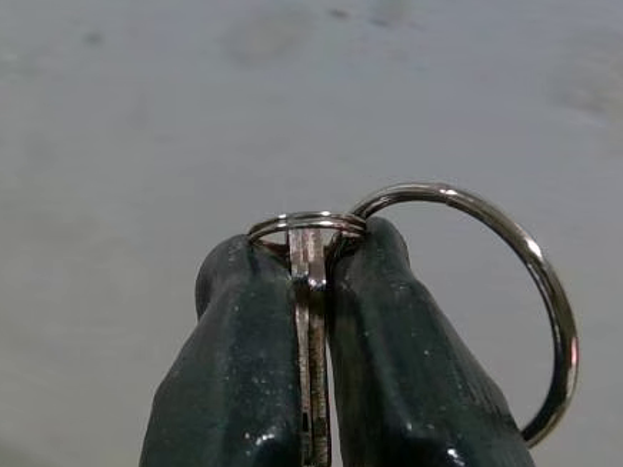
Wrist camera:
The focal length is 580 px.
Depth of the point at 312,16 minus depth of the point at 209,269?
Options: 0.35 m | 0.55 m | 0.86 m
Answer: 0.35 m
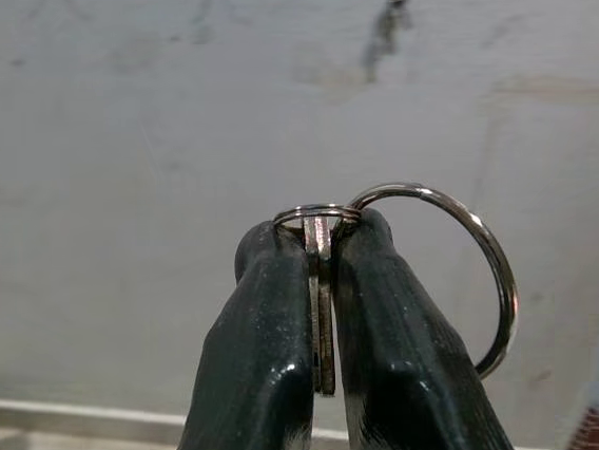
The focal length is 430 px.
Depth of the point at 199,43 minus depth of the point at 321,229?
Options: 0.10 m | 0.21 m | 0.47 m
Answer: 0.47 m
